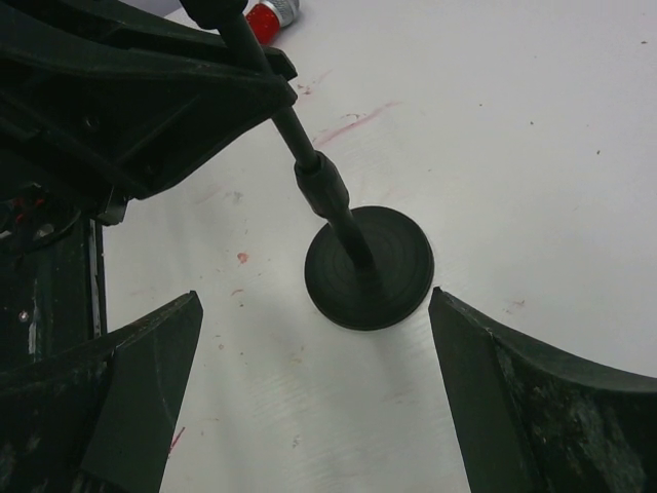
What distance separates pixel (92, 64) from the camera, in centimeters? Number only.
13.7
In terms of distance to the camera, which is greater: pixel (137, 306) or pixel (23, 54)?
pixel (137, 306)
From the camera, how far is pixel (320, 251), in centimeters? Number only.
35.5
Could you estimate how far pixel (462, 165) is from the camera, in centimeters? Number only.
36.3
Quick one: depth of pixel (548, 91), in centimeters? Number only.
36.9
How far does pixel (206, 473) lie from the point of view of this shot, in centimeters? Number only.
31.2
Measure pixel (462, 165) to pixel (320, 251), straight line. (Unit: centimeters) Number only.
14.9
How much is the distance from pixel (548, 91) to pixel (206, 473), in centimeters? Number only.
44.2
